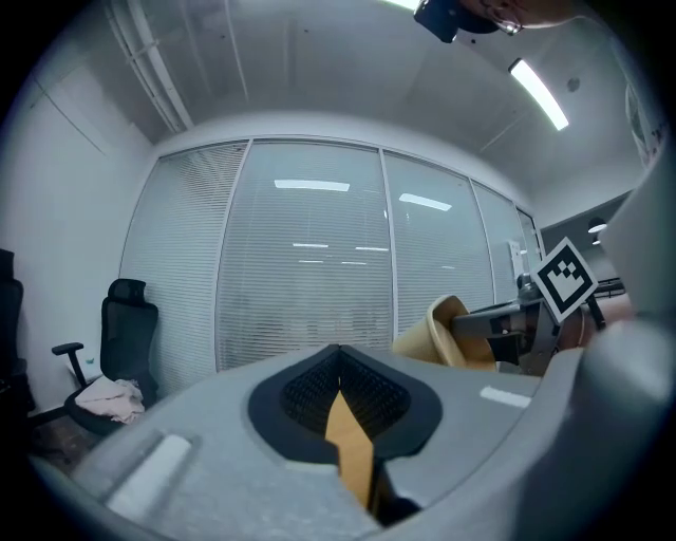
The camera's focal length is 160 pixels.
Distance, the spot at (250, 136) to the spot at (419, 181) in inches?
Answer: The estimated distance from the spot at (419, 181) to the spot at (250, 136) is 59.6 inches.
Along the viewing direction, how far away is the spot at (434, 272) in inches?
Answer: From the lens, the spot at (434, 272) is about 41.5 inches away.
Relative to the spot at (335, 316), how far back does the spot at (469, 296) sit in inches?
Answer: The distance from the camera to the spot at (469, 296) minus the distance to the spot at (335, 316) comes out to 6.6 inches.
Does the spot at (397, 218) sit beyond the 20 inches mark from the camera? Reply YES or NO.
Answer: YES
